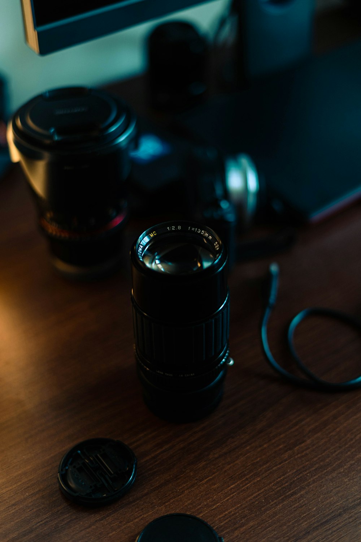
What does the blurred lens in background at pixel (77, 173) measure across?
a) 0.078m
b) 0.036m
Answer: a) 0.078m
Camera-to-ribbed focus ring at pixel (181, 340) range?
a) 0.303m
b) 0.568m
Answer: b) 0.568m
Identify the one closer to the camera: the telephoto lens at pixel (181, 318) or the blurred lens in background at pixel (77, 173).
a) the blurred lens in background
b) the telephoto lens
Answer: b) the telephoto lens
